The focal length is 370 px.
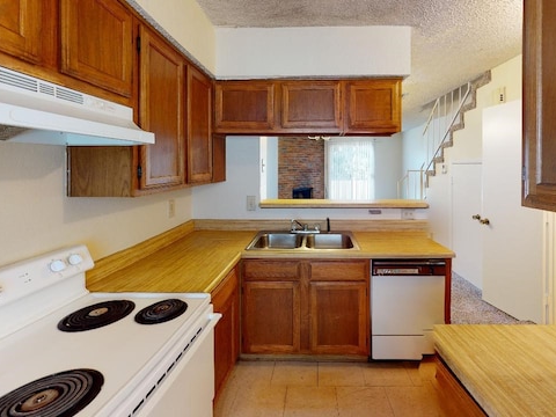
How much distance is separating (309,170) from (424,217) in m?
5.60

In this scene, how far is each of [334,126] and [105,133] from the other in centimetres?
184

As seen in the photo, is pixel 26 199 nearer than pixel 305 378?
Yes

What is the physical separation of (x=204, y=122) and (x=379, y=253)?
1506 millimetres

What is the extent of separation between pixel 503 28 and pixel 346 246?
6.62ft

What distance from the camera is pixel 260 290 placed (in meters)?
2.54

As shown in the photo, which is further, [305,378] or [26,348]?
[305,378]

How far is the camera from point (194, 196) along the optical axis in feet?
10.8

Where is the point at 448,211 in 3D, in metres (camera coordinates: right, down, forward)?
(2.17, 0.04, 4.48)

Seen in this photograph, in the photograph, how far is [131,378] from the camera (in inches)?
38.8

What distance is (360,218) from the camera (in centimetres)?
317

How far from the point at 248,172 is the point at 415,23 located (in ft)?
5.73

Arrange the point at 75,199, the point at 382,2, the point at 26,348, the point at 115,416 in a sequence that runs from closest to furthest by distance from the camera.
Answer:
the point at 115,416
the point at 26,348
the point at 75,199
the point at 382,2

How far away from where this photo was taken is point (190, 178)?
2.36 m

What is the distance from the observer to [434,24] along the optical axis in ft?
8.38

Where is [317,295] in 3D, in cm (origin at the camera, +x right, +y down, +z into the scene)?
(28, 60, 250)

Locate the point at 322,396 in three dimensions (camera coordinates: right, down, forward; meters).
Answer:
(0.28, 1.14, 2.21)

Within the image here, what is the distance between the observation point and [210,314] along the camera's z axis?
1633 mm

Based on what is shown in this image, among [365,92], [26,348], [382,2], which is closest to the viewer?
[26,348]

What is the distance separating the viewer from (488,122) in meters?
3.21

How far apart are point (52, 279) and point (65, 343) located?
330 mm

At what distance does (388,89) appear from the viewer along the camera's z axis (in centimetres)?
267

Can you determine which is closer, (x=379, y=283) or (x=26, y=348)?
(x=26, y=348)
